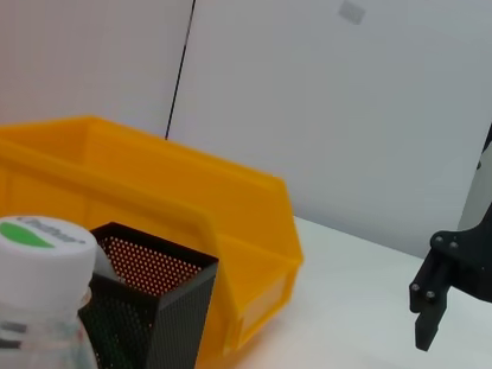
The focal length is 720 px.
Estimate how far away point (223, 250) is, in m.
0.593
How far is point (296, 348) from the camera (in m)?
0.577
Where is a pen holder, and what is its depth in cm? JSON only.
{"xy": [144, 319], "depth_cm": 35.5}
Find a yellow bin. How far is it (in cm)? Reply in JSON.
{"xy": [85, 171], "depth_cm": 47.3}
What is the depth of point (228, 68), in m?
0.910
